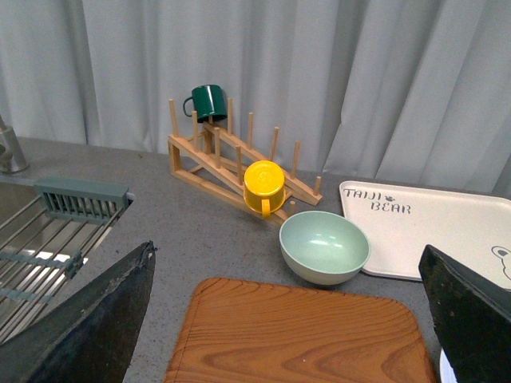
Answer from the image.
the wooden board seen at (249, 331) camera depth = 15.6 inches
end effector lateral offset to the wooden board seen at (249, 331) = 0.7 inches left
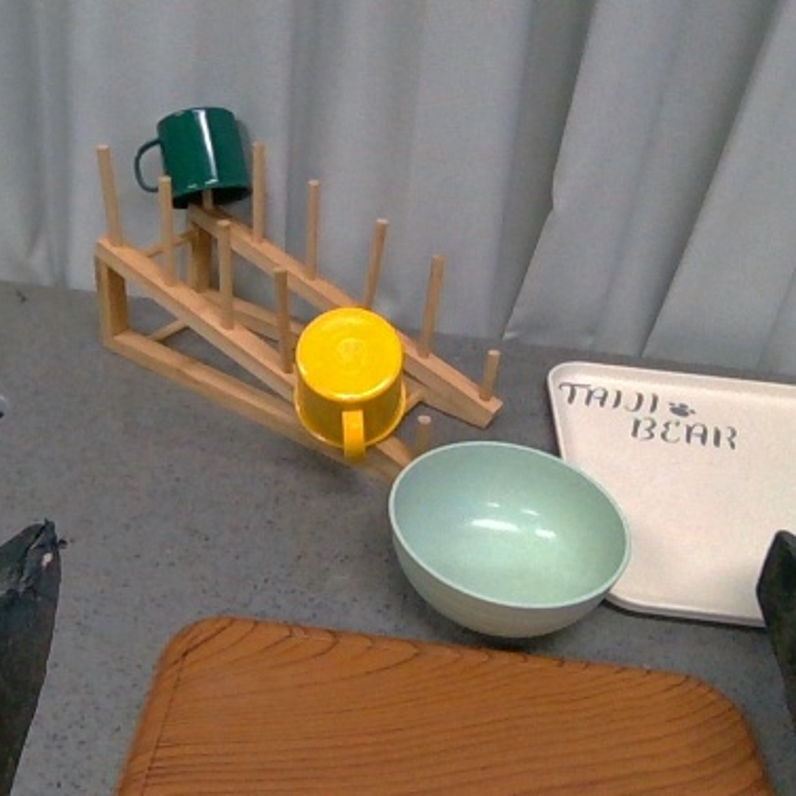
the wooden board seen at (309, 761) camera depth = 15.6 inches
end effector lateral offset to the wooden board seen at (309, 761) = 0.7 inches left
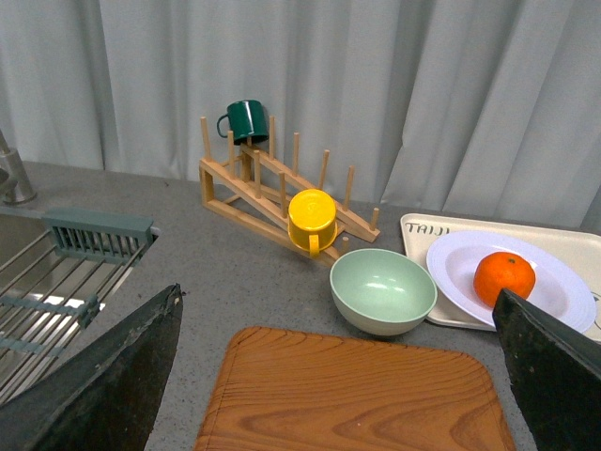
the wooden board seen at (295, 390) camera depth = 15.6 inches
end effector lateral offset to the wooden board seen at (295, 390) = 0.6 inches left
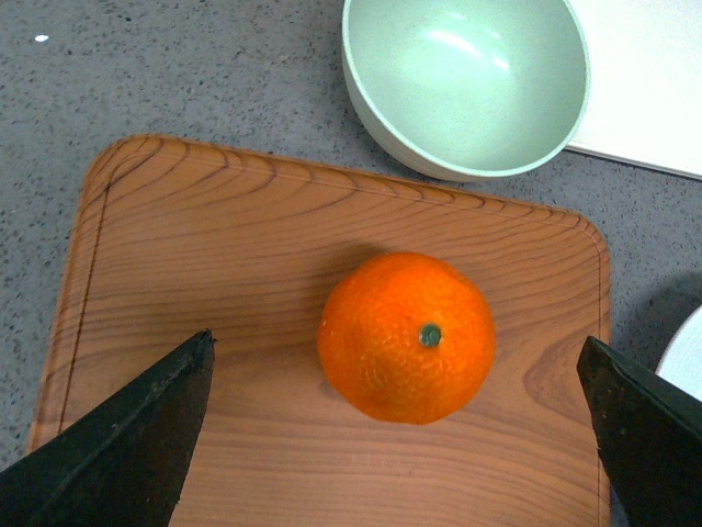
the wooden board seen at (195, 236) camera depth = 8.5 inches
end effector lateral offset to the wooden board = 3.4 inches left
